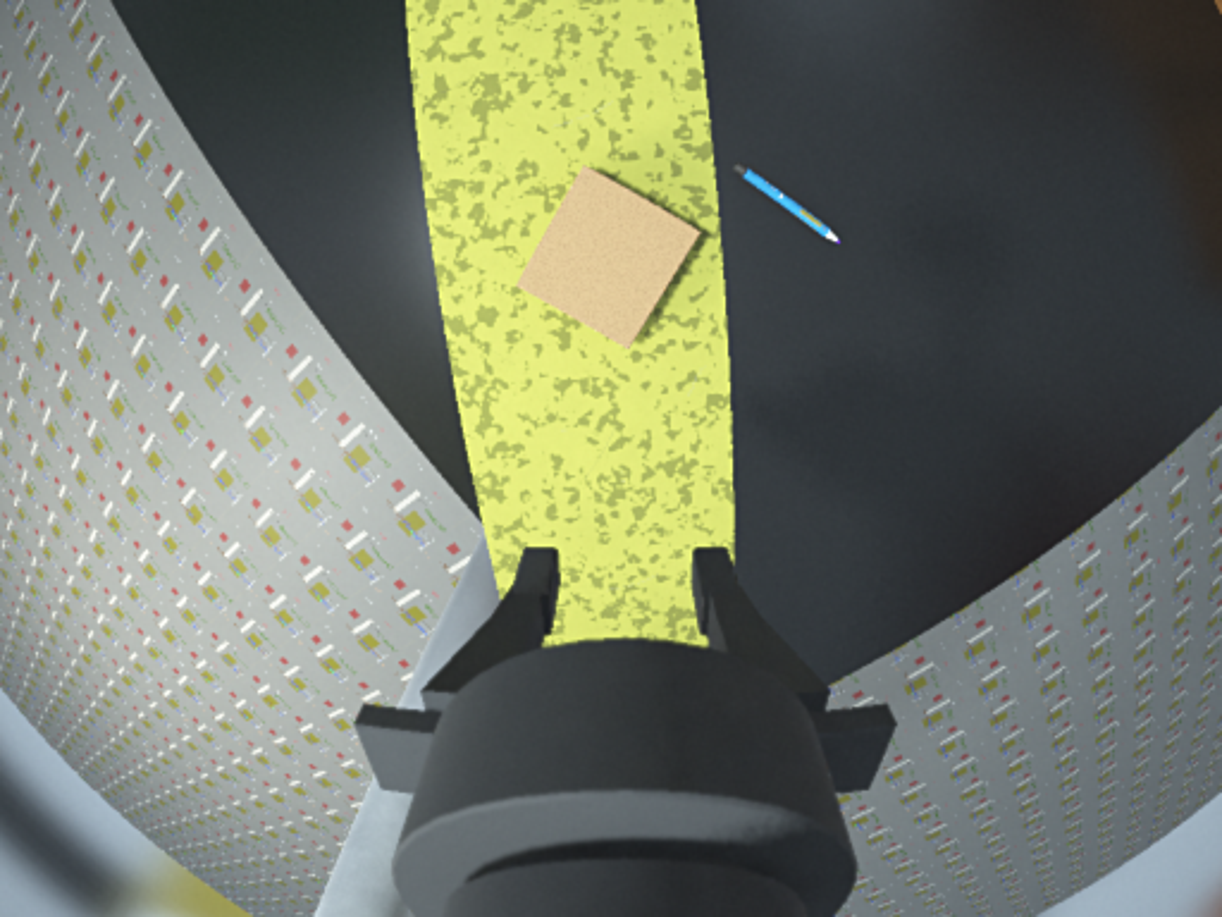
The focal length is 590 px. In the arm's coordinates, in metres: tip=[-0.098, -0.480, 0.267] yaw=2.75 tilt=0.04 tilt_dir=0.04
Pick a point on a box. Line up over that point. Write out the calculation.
Box: at (607, 256)
Spot straight below the gripper: (641, 345)
Offset right in the image: about -0.020 m
Offset up in the image: about 0.063 m
Image right, in the arm's axes = (cos(yaw), sin(yaw)) = (cos(2.75), sin(2.75)) = (-0.924, 0.382)
Image up, in the arm's axes = (-sin(yaw), cos(yaw)) = (-0.382, -0.924)
Move = offset right * image right + offset up * image up = -0.020 * (-0.924, 0.382) + 0.063 * (-0.382, -0.924) = (-0.006, -0.066) m
New position = tip + move = (-0.098, -0.480) + (-0.006, -0.066) = (-0.104, -0.546) m
Length of the move = sqrt((-0.006)^2 + (-0.066)^2) = 0.066 m
Lined up already (within 0.02 m)? 0.066 >= 0.02, so no
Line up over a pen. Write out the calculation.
Pen: at (784, 201)
Spot straight below the gripper: (641, 345)
Offset right in the image: about 0.096 m
Offset up in the image: about 0.102 m
Image right, in the arm's axes = (cos(yaw), sin(yaw)) = (cos(2.75), sin(2.75)) = (-0.924, 0.382)
Image up, in the arm's axes = (-sin(yaw), cos(yaw)) = (-0.382, -0.924)
Move = offset right * image right + offset up * image up = 0.096 * (-0.924, 0.382) + 0.102 * (-0.382, -0.924) = (-0.128, -0.058) m
New position = tip + move = (-0.098, -0.480) + (-0.128, -0.058) = (-0.226, -0.538) m
Length of the move = sqrt((-0.128)^2 + (-0.058)^2) = 0.141 m
Lined up already (within 0.02 m)? 0.141 >= 0.02, so no
